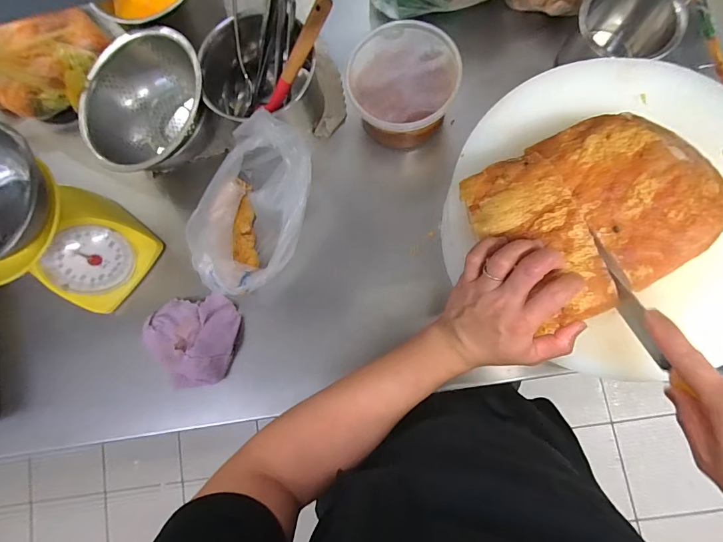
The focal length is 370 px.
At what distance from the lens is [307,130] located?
1.841 ft

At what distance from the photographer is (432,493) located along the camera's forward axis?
26.6 centimetres

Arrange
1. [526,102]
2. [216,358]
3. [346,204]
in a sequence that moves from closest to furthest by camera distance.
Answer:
[526,102] → [216,358] → [346,204]

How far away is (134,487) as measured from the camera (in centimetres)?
139.9

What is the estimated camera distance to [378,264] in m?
0.60

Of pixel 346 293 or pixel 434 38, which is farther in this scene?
pixel 346 293

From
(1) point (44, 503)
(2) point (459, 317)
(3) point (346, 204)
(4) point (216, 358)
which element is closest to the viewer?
(2) point (459, 317)

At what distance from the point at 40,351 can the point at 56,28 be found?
0.51 m

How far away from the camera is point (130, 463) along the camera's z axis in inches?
53.47

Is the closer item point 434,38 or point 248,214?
point 434,38

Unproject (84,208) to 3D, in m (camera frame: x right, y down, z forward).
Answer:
(-0.357, -0.080, 0.479)

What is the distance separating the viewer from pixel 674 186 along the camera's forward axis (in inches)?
13.29

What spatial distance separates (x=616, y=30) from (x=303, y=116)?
448 millimetres

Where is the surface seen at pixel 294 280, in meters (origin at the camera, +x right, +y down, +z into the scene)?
(-0.106, 0.015, 0.586)

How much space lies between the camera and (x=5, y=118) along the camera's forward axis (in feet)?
2.11

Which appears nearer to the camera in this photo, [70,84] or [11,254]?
[11,254]

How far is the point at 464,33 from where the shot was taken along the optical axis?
0.58 meters

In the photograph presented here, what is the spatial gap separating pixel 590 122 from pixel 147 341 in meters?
0.60

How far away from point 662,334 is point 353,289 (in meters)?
0.40

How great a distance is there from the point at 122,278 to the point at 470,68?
0.64 meters

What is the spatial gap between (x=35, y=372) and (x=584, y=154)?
829 millimetres

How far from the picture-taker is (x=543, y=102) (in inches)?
17.19

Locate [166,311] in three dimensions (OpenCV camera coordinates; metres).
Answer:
(-0.283, 0.059, 0.540)
